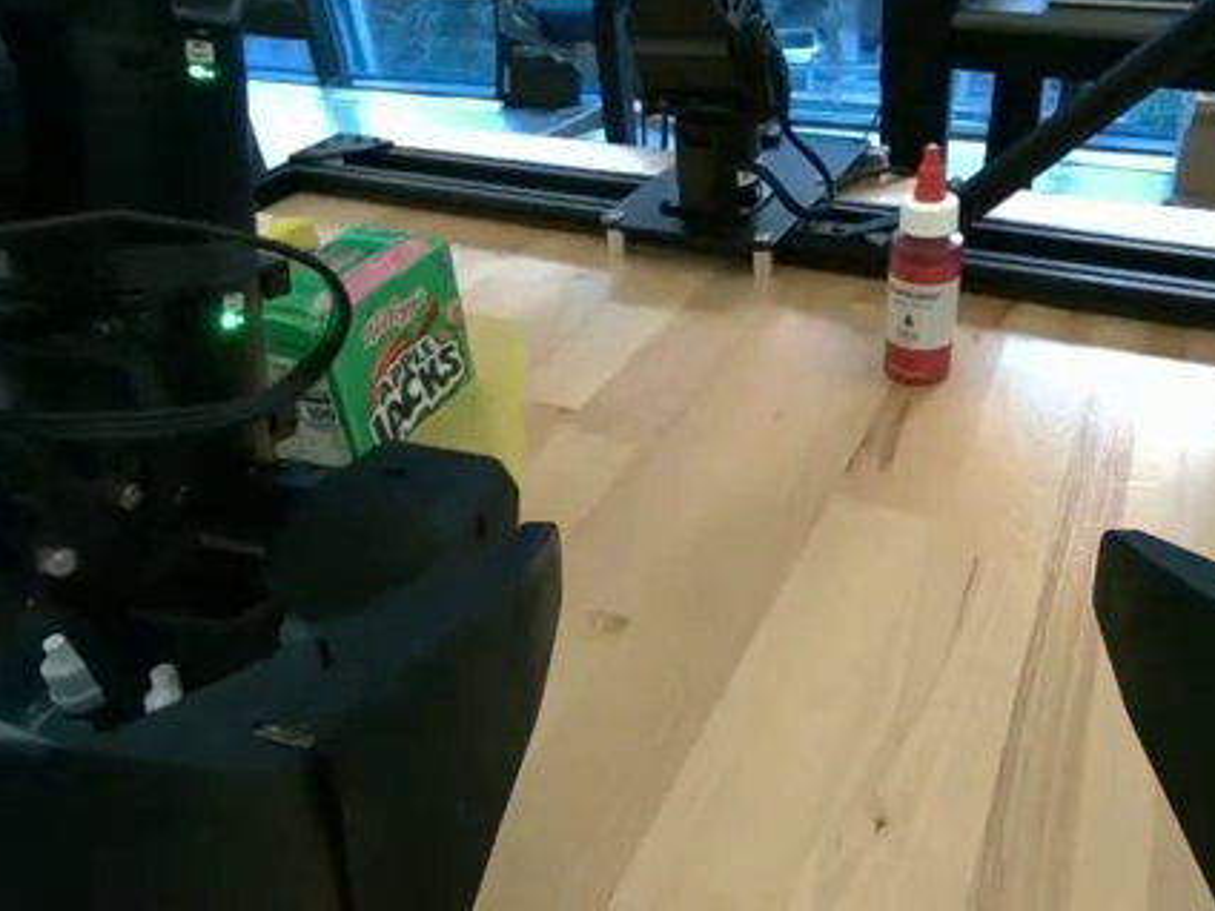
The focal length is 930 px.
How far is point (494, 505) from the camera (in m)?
0.241
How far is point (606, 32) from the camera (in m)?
2.225
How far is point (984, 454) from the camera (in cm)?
43.0
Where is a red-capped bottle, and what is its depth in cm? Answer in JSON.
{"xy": [924, 247], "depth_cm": 44.4}
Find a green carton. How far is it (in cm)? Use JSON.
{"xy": [402, 368], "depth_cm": 34.4}
